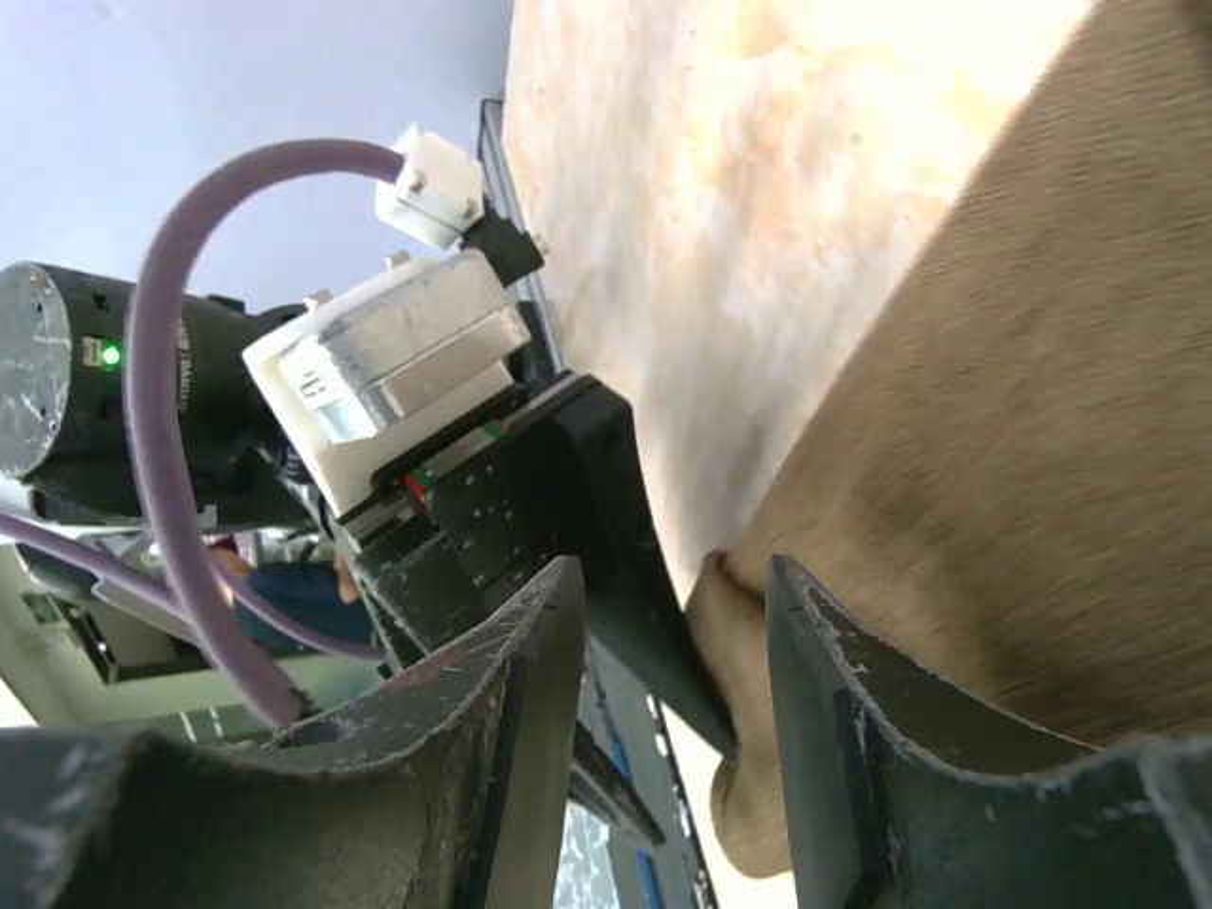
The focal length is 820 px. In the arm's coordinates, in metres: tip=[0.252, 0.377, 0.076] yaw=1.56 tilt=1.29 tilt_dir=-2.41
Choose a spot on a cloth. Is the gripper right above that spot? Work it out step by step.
Cloth: at (1135, 483)
Going straight down, the gripper lands at: (909, 552)
Gap right in the picture ≈ 0.045 m
Gap up in the picture ≈ 0.018 m
Picture right, in the arm's axes = (cos(yaw), sin(yaw)) = (cos(1.56), sin(1.56)) = (0.011, 1.000)
Picture up, in the arm's axes = (-sin(yaw), cos(yaw)) = (-1.000, 0.011)
Move = gap right * picture right + gap up * picture up = 0.045 * (0.011, 1.000) + 0.018 * (-1.000, 0.011) = (-0.018, 0.045) m
New position = tip + move = (0.252, 0.377) + (-0.018, 0.045) = (0.234, 0.422) m
Length of the move = sqrt((-0.018)^2 + 0.045^2) = 0.048 m
Lined up (within 0.02 m)? 0.048 >= 0.02, so no
